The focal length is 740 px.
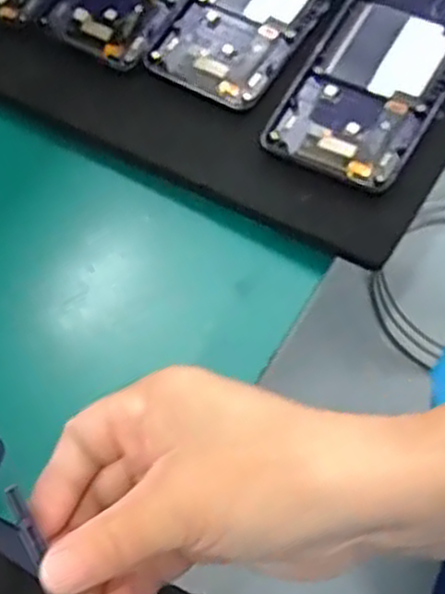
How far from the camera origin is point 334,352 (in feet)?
4.584

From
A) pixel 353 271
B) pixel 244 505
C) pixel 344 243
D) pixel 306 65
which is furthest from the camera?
pixel 353 271

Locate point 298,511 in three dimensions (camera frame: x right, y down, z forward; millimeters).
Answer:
(22, 62, 214)

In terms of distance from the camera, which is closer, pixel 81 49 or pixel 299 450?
pixel 299 450

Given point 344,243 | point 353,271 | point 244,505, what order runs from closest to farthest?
point 244,505, point 344,243, point 353,271

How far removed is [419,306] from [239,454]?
4.501ft

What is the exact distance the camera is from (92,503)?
0.255 metres

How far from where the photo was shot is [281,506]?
21.4 centimetres

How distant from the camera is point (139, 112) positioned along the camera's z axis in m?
0.501

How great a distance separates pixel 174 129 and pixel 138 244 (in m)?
0.076

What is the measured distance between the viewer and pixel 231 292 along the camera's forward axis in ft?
1.496

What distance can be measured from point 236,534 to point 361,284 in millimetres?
1208

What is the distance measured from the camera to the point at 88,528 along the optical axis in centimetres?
22.7

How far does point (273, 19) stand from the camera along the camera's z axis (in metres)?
0.524

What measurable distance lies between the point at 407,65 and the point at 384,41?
0.022 metres

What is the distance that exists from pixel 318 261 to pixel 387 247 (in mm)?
39

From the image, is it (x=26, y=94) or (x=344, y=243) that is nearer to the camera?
(x=344, y=243)

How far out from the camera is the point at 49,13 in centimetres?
53.6

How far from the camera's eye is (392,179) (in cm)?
45.9

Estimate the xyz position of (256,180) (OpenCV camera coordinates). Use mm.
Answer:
(17, -65, 473)

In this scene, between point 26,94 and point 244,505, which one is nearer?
point 244,505

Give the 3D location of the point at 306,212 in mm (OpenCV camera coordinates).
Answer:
(46, -45, 465)

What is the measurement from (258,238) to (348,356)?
3.141 ft
